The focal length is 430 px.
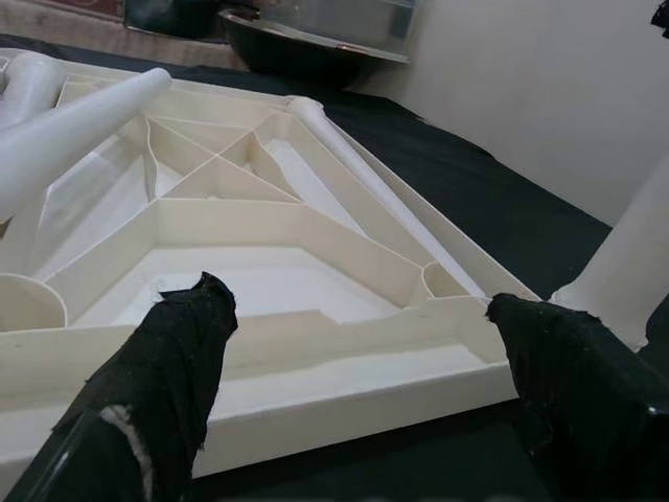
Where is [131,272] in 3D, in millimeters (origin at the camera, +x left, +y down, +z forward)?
(112, 11, 228)

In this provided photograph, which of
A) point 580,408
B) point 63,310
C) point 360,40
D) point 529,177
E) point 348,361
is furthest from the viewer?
point 360,40

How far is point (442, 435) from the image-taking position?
0.616 ft

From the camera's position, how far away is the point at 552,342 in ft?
0.26

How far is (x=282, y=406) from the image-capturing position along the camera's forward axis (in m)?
0.14

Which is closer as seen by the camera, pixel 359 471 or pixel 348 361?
pixel 359 471

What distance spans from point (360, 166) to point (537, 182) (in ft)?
1.42

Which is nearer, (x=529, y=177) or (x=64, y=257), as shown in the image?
(x=64, y=257)

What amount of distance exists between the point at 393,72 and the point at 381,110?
183mm

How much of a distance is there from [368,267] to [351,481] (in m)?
0.14

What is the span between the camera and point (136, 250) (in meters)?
0.23

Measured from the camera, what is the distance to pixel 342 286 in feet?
0.88

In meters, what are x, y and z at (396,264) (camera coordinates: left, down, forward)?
(-0.036, 0.008, 0.265)

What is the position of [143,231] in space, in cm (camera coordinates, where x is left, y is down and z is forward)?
(10.9, -1.1, 23.6)

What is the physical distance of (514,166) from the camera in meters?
0.73

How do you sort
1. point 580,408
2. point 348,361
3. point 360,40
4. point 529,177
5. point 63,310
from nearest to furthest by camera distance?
1. point 580,408
2. point 63,310
3. point 348,361
4. point 529,177
5. point 360,40

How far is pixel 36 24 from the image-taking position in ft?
3.04

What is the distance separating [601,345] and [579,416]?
0.01 metres

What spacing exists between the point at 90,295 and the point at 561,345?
0.20 meters

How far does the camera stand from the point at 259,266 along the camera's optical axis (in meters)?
0.27

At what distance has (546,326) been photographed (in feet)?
0.27

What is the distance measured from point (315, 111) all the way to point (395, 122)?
0.31m

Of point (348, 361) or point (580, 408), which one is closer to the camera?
point (580, 408)
